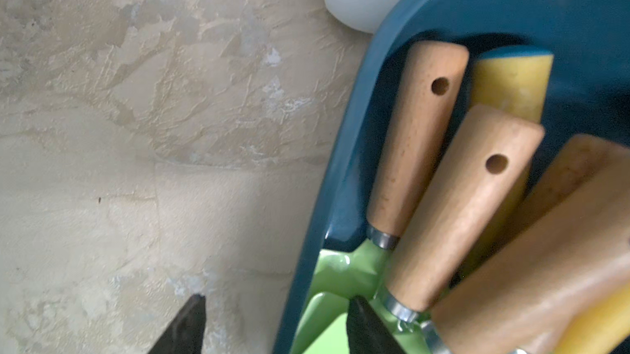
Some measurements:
- Determine the lateral and vertical displacement of the end effector required to align it with the well-filled navy plastic tub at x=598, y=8 in the gripper frame. Measure in centimeters.
- Along its own axes, the gripper should go toward the well-filled navy plastic tub by 10.4 cm right and 8.7 cm up.
- How far away from the viewer does the well-filled navy plastic tub sit in centimeters?
- Seen from the camera, the well-filled navy plastic tub lies at a depth of 9.0 cm.
